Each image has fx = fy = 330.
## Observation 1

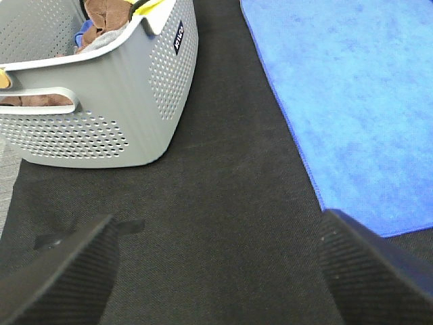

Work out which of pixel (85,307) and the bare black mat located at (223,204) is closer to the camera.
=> Pixel (85,307)
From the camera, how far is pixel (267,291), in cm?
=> Around 33.5 cm
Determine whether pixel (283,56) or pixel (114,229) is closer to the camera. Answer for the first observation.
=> Pixel (114,229)
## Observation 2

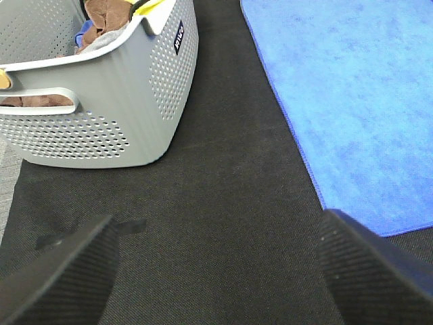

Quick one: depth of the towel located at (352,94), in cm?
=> Around 48.9 cm
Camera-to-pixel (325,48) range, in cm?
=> Around 56.5 cm
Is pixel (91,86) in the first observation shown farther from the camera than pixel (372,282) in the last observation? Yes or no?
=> Yes
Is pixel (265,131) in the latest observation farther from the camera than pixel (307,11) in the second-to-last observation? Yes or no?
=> No
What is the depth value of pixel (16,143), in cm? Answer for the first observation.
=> Around 44.0 cm
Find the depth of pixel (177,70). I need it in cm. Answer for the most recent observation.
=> Around 47.3 cm
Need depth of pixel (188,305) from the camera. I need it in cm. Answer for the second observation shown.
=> Around 33.5 cm
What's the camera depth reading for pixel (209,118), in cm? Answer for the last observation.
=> Around 49.8 cm
